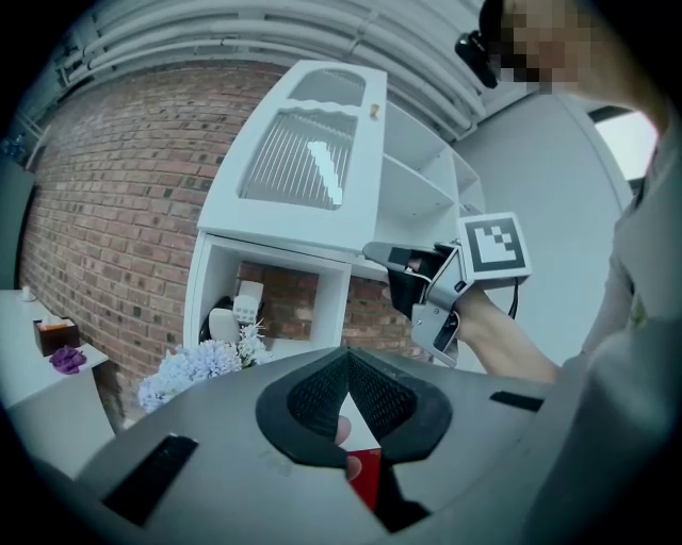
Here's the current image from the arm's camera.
depth reading for the point at (449, 183) = 21.3 in
far object the point at (225, 285) vs the point at (294, 373) = the point at (225, 285)
further back: the point at (432, 154) or the point at (318, 335) = the point at (432, 154)
the point at (329, 176) depth value = 11.9 in
the point at (201, 188) camera distance = 17.6 in
point-to-point distance the point at (329, 176)–the point at (318, 335) = 15.3 in
distance between the point at (201, 188) and the point at (432, 154) = 39.0 in
Distance (the point at (294, 373), the point at (225, 285)) = 14.6 in
